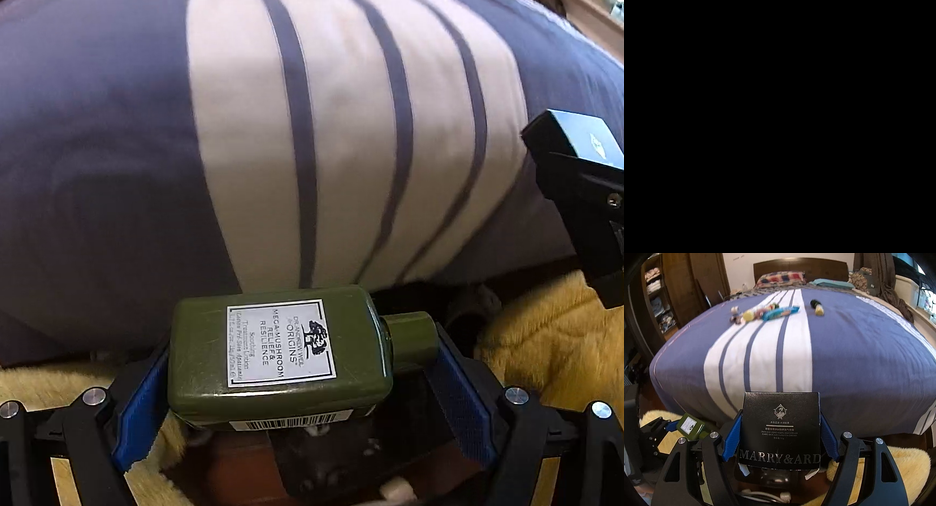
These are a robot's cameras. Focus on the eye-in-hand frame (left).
Input: Give me the range from the camera to the point at (543, 357). Use a full sentence.
Output: The depth of the point at (543, 357) is 32.8 centimetres.
Input: is the point at (379, 469) closer than 90 centimetres to the camera
Output: Yes.
Input: Guess how far the point at (340, 160) is from the lens. Use a full sentence.
Output: In this image, the depth of the point at (340, 160) is roughly 15.7 centimetres.
Input: How far away does the green bottle near (279, 351) sit from the point where this was shot? Use a full sentence.
Output: Seen from the camera, the green bottle near (279, 351) lies at a depth of 8.8 centimetres.
Input: Which one is farther, camera-wise: the point at (286, 167) or the point at (162, 372)? Use a full sentence.
Output: Measured from the camera, the farther of the point at (286, 167) and the point at (162, 372) is the point at (286, 167).
